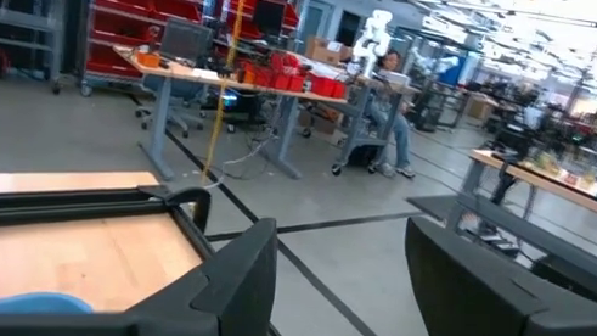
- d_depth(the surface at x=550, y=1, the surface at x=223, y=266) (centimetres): 434
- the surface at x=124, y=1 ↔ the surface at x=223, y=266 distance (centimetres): 448
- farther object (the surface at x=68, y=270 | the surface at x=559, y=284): surface at x=559, y=284
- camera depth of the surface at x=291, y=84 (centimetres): 298
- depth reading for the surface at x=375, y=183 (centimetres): 381
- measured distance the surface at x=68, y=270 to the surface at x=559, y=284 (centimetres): 211
